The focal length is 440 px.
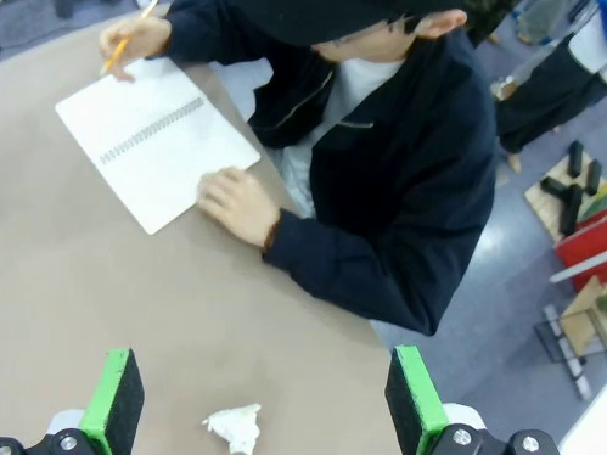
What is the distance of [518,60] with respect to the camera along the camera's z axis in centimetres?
244.3

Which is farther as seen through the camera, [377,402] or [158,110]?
[158,110]

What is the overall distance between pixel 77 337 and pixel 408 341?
1.31 metres

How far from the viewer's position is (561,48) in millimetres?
1358

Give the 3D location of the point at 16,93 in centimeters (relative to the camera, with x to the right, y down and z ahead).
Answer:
(-47.9, -23.3, 61.1)

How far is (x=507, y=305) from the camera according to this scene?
1762 millimetres

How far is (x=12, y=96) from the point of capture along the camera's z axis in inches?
23.87

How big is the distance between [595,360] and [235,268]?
200.6cm

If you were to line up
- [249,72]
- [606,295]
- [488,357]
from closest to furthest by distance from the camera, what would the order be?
1. [606,295]
2. [488,357]
3. [249,72]

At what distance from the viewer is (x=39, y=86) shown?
2.050 feet

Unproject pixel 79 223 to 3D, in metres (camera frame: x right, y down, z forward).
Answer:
(-0.311, -0.009, 0.565)

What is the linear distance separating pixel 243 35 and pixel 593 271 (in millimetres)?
1857

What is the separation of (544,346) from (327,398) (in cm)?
160.2

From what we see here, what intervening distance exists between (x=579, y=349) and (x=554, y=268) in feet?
1.46

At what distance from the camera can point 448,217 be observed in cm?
55.0

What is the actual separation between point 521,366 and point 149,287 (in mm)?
1664

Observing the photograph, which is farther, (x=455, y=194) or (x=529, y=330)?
(x=529, y=330)

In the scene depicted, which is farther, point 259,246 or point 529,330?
point 529,330

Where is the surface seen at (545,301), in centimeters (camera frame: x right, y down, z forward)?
(112.4, 32.8, 182.6)

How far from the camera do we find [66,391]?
1.568 feet

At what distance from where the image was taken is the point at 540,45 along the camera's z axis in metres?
2.61

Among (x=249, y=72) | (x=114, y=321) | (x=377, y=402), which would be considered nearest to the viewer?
(x=114, y=321)

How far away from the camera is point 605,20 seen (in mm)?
1118
